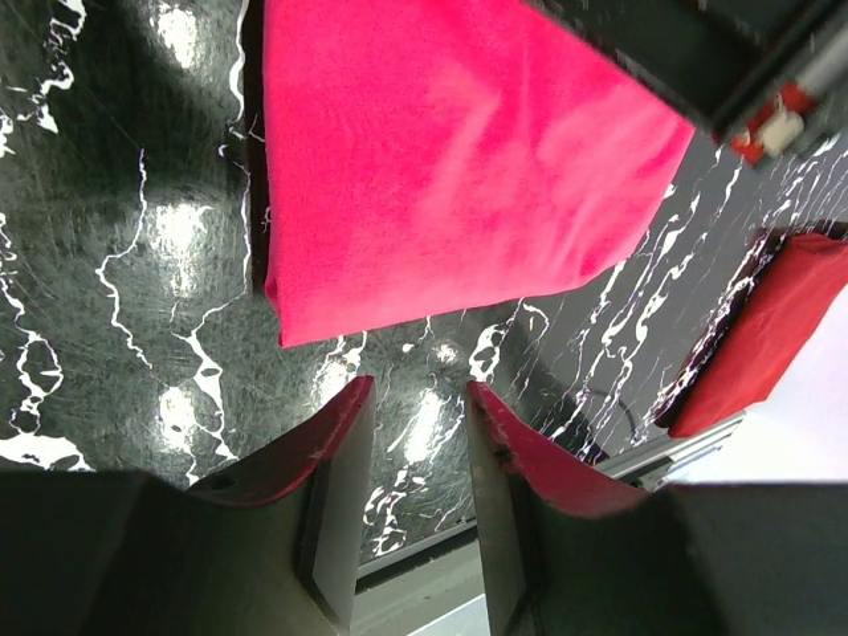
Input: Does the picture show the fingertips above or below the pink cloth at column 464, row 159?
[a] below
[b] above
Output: a
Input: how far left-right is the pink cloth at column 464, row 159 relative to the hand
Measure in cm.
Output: right 1.6 cm
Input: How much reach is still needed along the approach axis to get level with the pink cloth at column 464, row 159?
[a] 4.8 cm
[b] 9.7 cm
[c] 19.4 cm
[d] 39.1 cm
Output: b
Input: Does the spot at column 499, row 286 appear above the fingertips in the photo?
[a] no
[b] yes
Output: b
